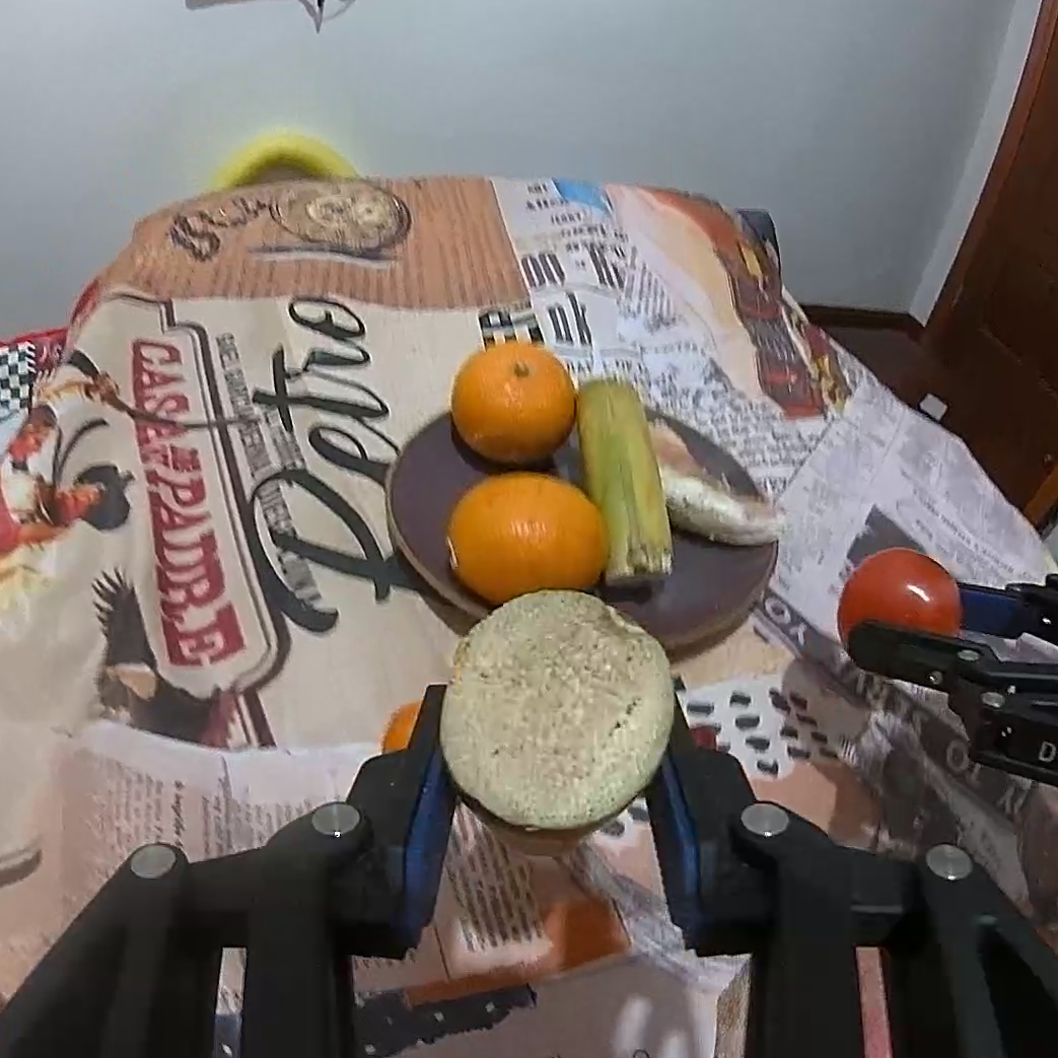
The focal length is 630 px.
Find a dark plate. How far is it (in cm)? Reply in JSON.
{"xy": [712, 586], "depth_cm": 28.1}
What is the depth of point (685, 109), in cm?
118.9
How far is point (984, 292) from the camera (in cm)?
163.9
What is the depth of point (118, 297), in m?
0.334
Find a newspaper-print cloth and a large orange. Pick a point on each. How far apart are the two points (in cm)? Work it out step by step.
Newspaper-print cloth: at (165, 627), depth ≈ 22.6 cm
Large orange: at (520, 532), depth ≈ 23.4 cm
Difference in the image plane ≈ 15.7 cm
Depth difference = 23.4 - 22.6 = 0.8 cm
Total distance = √(difference in the image plane² + depth difference²) = √(15.7² + 0.8²) = 15.7 cm
